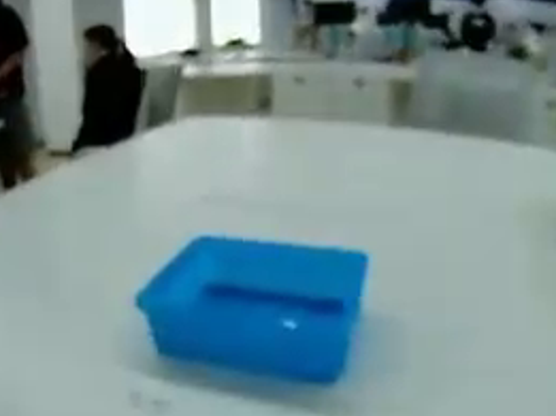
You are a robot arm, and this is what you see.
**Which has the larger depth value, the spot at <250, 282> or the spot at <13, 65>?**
The spot at <13, 65>.

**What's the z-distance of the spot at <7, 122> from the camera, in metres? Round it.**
2.3 meters.

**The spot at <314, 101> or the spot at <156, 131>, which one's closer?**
The spot at <156, 131>.

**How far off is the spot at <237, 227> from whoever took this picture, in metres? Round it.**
0.6 meters.

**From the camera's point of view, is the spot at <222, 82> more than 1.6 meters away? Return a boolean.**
True

